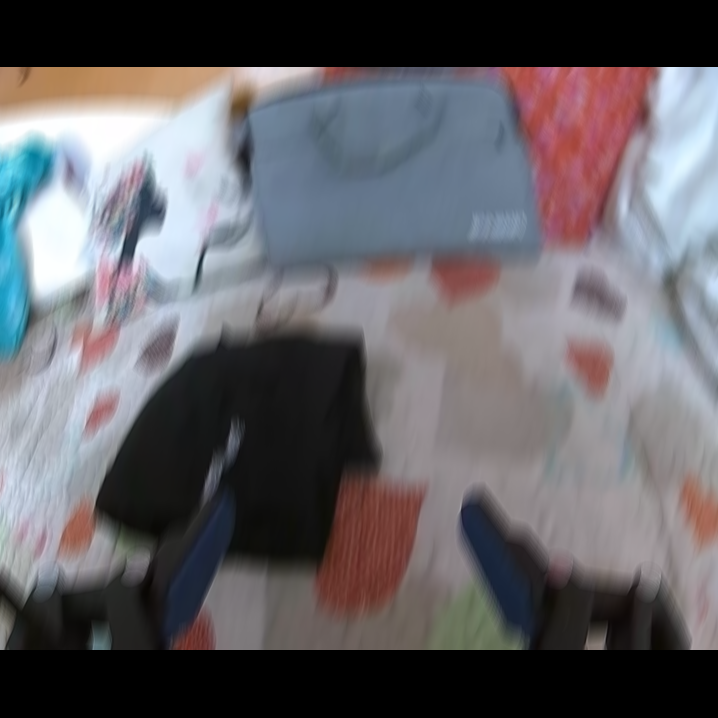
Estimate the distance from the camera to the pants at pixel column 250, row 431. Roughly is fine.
0.22 metres.
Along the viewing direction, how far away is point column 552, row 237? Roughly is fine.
0.50 metres.
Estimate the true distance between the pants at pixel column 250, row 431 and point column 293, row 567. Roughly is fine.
0.09 metres.
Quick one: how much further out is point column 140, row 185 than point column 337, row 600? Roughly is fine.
0.27 metres.
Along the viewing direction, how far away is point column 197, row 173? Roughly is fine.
0.43 metres.
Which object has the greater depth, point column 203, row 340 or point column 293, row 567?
Point column 203, row 340.
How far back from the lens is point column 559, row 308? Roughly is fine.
0.33 metres.
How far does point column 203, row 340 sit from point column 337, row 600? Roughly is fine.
0.35 metres.
